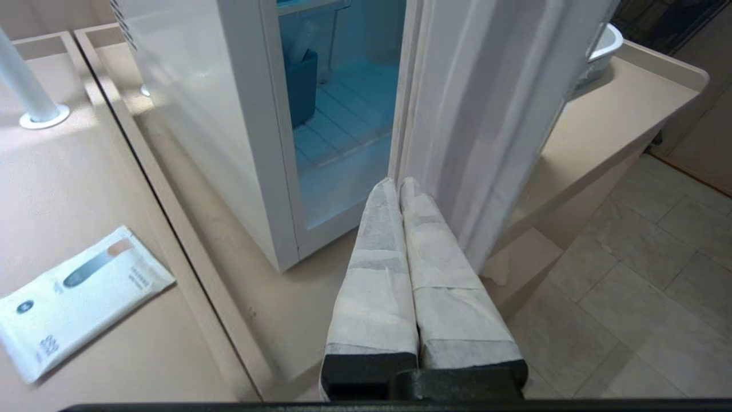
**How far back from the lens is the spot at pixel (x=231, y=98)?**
23.1 centimetres

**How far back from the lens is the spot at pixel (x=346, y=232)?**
40.2 centimetres

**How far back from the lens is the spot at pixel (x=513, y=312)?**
120.7 centimetres

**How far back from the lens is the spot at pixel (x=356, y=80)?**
52.4 centimetres

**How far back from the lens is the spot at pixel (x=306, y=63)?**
39.5 centimetres

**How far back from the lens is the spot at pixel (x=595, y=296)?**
142.6 centimetres

